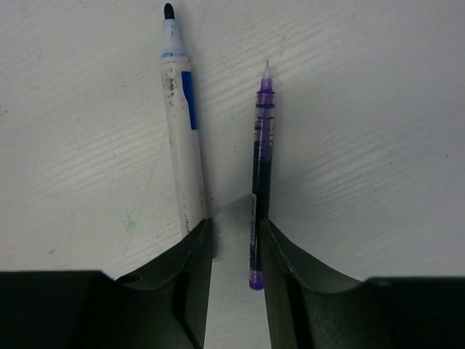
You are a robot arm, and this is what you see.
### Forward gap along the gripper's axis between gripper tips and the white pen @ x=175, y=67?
Roughly 4.7 cm.

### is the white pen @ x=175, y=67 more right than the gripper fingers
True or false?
false

